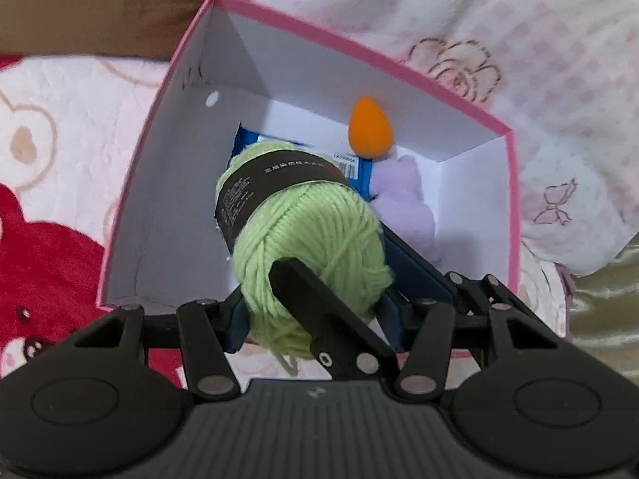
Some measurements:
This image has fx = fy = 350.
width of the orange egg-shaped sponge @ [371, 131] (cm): 4
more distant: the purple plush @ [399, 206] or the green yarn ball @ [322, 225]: purple plush
